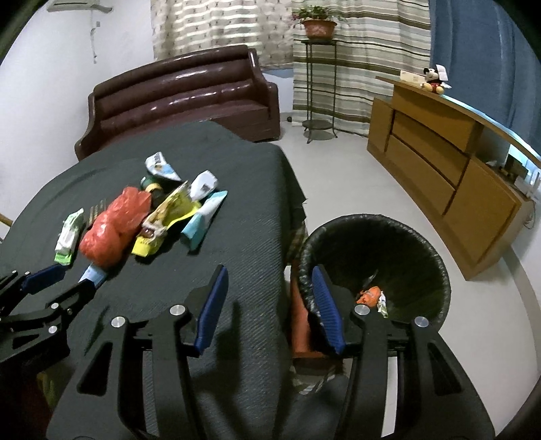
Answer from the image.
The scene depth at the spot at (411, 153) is 0.992 m.
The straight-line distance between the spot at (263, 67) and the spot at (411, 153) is 1.692 m.
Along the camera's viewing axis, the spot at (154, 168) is 0.244 m out.
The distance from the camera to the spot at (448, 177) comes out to 0.719 m.
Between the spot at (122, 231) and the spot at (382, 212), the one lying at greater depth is the spot at (382, 212).
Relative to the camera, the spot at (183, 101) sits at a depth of 1.608 m.
